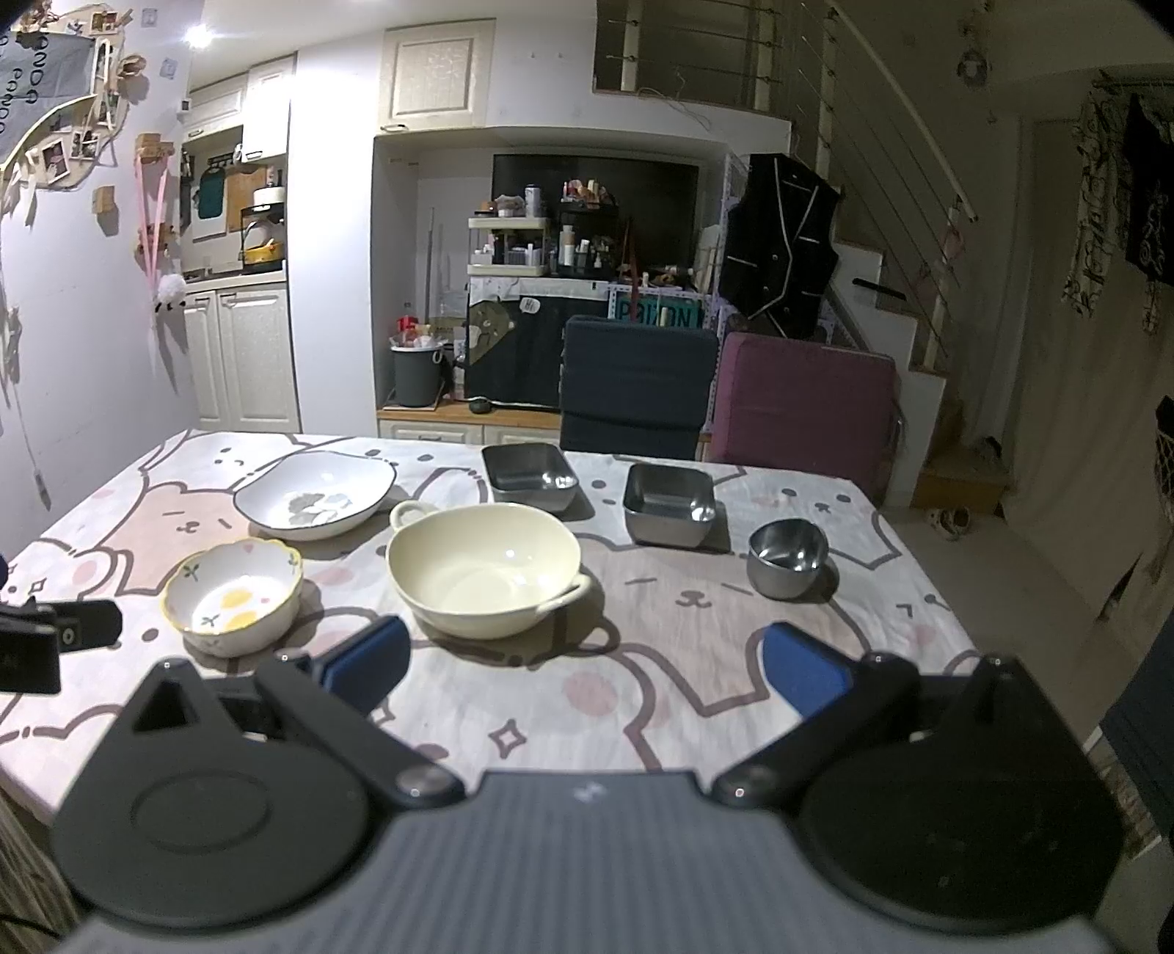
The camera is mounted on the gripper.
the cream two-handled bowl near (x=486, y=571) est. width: 7.1 inches
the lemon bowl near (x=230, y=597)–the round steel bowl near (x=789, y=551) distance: 24.1 inches
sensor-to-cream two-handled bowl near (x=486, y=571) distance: 21.9 inches
